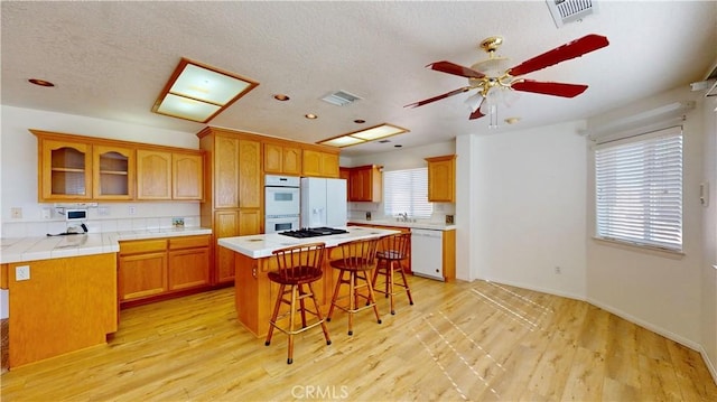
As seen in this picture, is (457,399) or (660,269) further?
(660,269)

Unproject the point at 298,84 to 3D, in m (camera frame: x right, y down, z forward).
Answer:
(-0.53, -1.04, 2.53)

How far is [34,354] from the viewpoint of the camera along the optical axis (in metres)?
2.22

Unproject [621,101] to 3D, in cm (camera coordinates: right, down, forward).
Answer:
(272, -103, 295)

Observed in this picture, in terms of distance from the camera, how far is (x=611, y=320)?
3037mm

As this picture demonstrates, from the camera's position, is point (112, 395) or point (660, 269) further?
point (660, 269)

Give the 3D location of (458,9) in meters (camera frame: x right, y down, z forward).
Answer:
(0.55, -1.04, 1.55)

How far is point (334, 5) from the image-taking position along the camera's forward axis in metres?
1.52

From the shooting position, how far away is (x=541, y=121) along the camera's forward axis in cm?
368

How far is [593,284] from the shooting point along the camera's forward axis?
137 inches

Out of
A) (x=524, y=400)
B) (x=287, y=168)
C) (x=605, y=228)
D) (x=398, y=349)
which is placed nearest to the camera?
(x=524, y=400)

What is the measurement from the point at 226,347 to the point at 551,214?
4.17m

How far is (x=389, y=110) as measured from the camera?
10.6 ft

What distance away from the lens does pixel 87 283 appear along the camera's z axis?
95.1 inches

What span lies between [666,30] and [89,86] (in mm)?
4393

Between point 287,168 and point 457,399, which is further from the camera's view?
point 287,168

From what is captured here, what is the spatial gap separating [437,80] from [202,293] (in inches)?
153

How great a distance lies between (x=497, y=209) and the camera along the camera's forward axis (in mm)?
4426

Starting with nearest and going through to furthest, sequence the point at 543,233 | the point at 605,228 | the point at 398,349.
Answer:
the point at 398,349 < the point at 605,228 < the point at 543,233

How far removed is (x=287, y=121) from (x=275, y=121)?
158 millimetres

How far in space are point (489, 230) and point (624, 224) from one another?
1.67m

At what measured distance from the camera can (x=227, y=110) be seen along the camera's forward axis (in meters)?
3.22

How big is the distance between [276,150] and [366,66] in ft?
8.92
